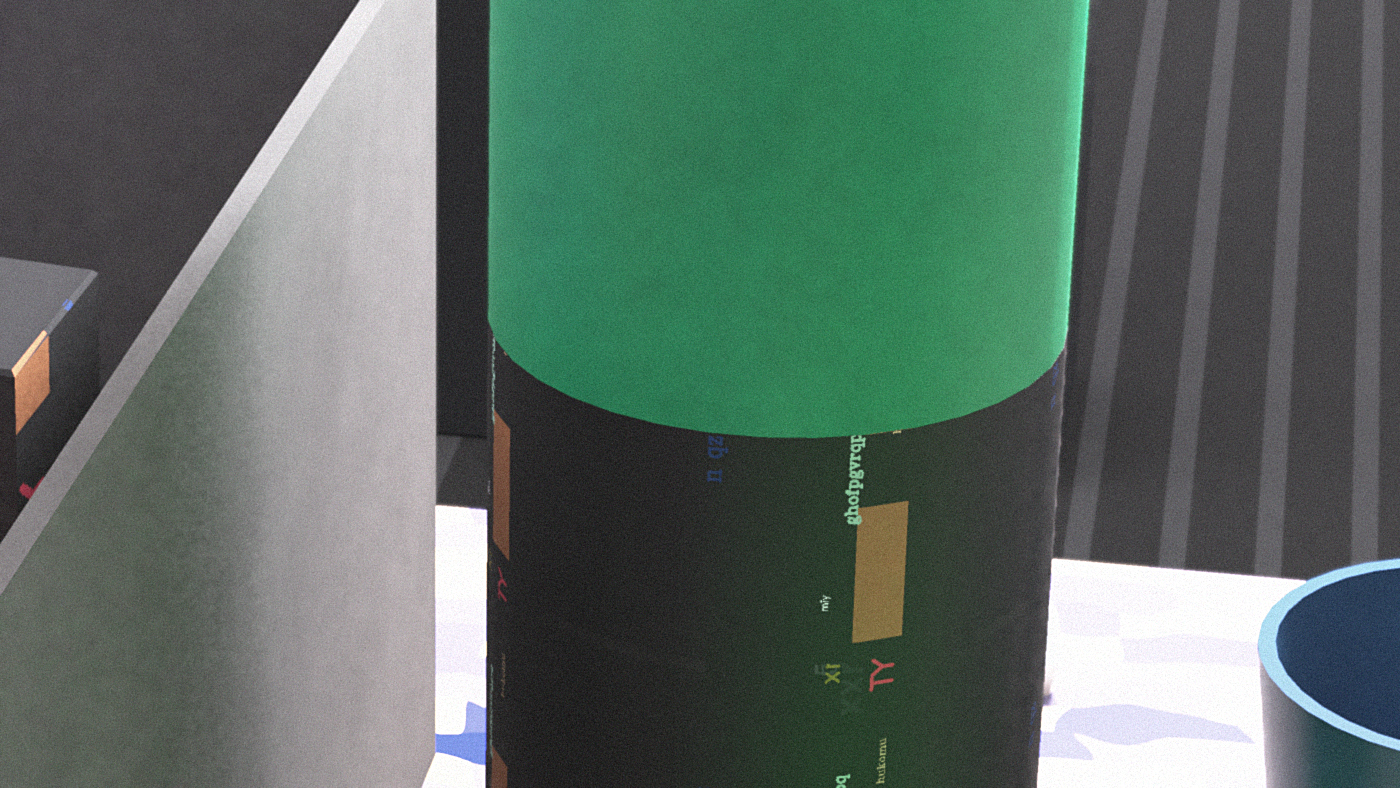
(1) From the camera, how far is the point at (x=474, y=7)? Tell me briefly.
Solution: Close to 2.673 meters.
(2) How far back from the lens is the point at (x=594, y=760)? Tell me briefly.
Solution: Roughly 0.666 meters from the viewpoint.
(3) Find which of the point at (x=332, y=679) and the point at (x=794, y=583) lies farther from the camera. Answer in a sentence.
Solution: The point at (x=332, y=679) is deeper.
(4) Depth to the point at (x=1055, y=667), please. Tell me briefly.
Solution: Depth: 0.880 meters.
